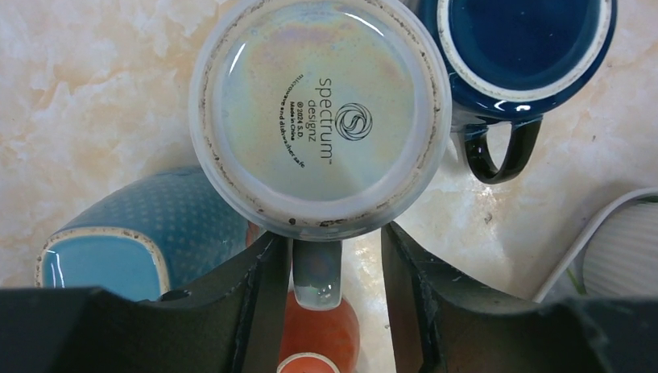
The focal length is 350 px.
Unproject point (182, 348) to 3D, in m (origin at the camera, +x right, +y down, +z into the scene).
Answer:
(-0.021, 0.023, 0.049)

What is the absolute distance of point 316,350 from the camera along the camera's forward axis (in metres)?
0.187

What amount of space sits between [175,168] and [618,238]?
0.277 metres

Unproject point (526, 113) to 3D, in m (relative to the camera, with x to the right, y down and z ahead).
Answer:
(0.083, -0.031, 0.143)

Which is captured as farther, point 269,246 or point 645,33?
point 645,33

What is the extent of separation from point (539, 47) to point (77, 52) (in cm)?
25.9

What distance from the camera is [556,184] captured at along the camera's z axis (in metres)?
0.228

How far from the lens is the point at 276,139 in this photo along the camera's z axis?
3.94 inches

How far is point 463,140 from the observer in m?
0.223

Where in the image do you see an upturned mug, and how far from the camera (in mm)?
[320, 112], 99 mm

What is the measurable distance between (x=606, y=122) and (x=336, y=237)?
223 mm

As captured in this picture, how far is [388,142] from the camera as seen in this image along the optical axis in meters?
0.100

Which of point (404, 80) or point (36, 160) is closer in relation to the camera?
point (404, 80)

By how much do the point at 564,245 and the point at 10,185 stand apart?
1.222 ft

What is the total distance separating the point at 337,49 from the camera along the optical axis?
0.096 metres

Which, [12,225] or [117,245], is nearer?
[117,245]

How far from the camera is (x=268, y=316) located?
94 millimetres

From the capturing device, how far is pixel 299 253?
13.3 centimetres
